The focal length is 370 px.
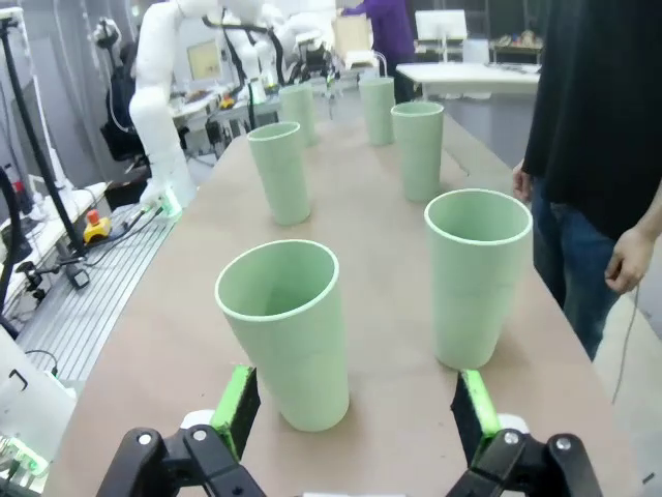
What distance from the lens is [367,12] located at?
2.372m

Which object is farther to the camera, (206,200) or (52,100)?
(52,100)

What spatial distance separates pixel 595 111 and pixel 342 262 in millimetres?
501

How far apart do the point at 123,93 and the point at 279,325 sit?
10.221 feet

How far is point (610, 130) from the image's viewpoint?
1.529 ft

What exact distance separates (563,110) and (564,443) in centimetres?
66.5

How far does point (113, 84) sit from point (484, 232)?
317.2 centimetres

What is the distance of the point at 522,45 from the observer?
4.749 meters

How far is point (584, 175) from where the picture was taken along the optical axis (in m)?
0.550

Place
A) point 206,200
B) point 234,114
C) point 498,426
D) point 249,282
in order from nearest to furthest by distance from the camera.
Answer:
point 498,426 → point 249,282 → point 206,200 → point 234,114

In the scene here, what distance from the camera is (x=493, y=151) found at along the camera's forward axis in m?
3.223

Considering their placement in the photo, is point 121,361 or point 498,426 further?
point 121,361

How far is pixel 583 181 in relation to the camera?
0.558m

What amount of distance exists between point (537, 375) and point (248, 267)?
11.84 inches

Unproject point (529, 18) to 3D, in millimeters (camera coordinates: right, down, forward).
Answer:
(3327, -4053, 4621)

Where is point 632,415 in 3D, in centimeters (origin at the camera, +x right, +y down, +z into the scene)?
(118.4, 61.5, 100.2)

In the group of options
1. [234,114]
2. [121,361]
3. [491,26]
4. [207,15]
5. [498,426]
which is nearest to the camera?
[498,426]

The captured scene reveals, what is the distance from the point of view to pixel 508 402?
0.308 meters

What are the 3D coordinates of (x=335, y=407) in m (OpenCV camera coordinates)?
(0.004, 0.128, 0.303)

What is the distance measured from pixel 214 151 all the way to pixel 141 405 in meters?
2.672

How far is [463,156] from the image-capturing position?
3.217m

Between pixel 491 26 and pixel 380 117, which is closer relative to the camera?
pixel 380 117

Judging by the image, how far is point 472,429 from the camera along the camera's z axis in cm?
9.9
